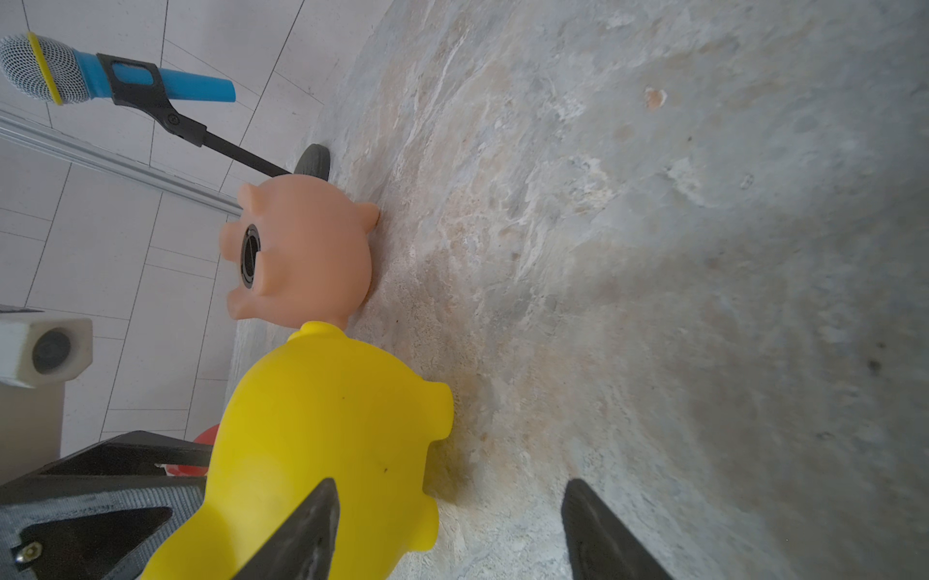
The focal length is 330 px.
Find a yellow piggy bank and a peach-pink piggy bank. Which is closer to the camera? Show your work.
Yellow piggy bank: pixel (330, 412), depth ≈ 13.9 cm
Peach-pink piggy bank: pixel (295, 242), depth ≈ 22.7 cm
Depths: 13.9 < 22.7
Closer to the camera: yellow piggy bank
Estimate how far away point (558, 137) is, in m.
0.176
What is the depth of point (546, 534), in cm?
14.2
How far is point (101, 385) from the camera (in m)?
0.623
